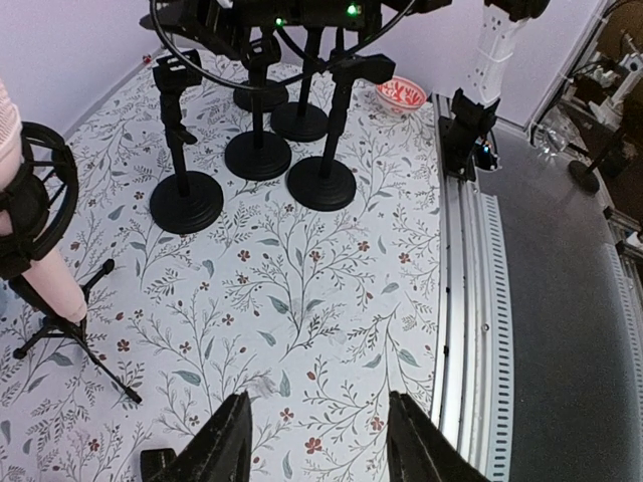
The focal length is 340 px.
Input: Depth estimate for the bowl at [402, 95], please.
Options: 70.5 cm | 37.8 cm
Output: 70.5 cm
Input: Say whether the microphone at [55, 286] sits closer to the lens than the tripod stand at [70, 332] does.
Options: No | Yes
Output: Yes
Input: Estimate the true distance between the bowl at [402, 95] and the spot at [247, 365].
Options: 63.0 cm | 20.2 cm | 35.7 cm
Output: 63.0 cm
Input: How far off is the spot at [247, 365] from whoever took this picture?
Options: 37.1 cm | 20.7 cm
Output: 37.1 cm
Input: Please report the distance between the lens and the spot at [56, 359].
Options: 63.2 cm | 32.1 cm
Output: 32.1 cm
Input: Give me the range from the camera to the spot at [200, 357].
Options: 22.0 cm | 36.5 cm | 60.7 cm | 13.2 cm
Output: 36.5 cm
